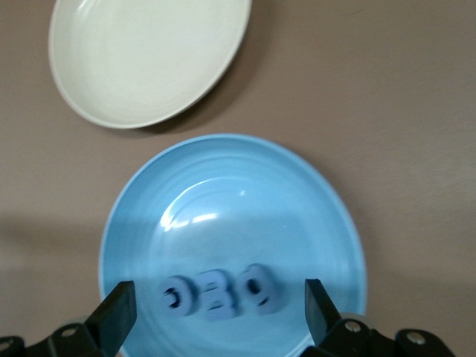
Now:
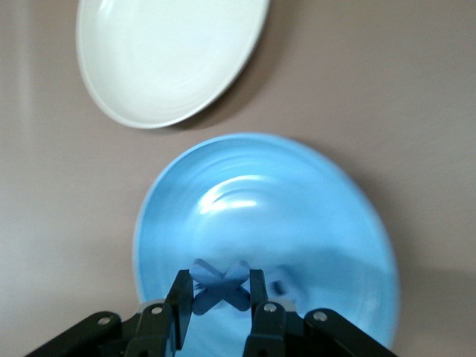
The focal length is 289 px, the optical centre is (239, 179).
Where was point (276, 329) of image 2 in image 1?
on the gripper
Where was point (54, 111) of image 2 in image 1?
[10, 112]
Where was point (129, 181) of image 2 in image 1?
[96, 184]
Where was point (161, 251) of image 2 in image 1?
[130, 254]
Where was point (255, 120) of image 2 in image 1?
[231, 124]
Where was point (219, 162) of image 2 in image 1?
[196, 162]
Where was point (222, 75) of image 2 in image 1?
[202, 82]
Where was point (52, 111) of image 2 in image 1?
[8, 111]
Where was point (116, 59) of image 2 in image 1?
[90, 63]
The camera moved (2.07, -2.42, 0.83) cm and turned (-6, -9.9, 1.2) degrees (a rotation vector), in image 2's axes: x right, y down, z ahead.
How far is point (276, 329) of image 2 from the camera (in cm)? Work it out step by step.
In image 1: it moves with the camera, so can't triangulate
Estimated depth ≈ 10.0 cm
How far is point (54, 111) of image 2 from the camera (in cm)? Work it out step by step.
In image 1: (10, 112)
Lens distortion: small
With the camera's turn undone = (10, 112) rotated by (6, 9.9, -1.2) degrees = (76, 93)
Parallax in x = 76 - 54 = 22 px
Pixels from centre = 76 - 239 = -163 px
Depth = (focal length × move right - pixels from centre × move ahead) / parallax = (289 × 2.07 - (-163) × 0.83) / 22 = (598.23 - (-135.29)) / 22 = 733.52 / 22 = 33.3 cm
